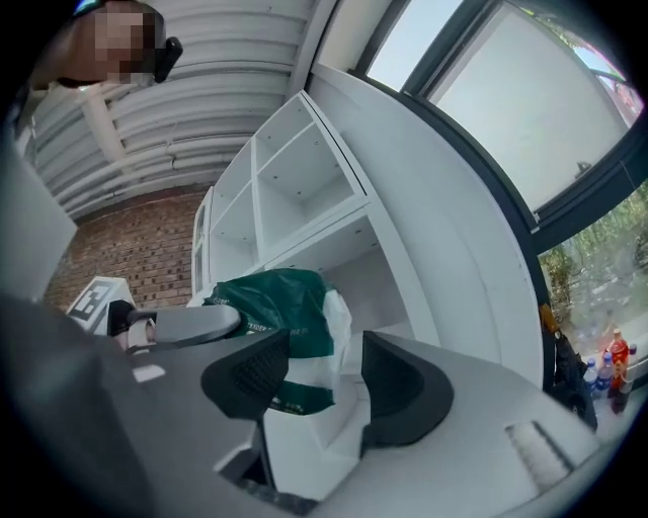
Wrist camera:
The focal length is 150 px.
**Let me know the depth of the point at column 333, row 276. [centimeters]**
53.5 centimeters

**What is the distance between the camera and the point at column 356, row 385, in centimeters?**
40.9 centimeters

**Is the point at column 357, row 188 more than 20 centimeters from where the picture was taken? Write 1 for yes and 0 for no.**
1

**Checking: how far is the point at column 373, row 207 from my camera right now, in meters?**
0.237 meters

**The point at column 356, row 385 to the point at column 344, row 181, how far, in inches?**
28.7 inches

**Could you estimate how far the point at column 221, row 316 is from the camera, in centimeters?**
11.5 centimeters

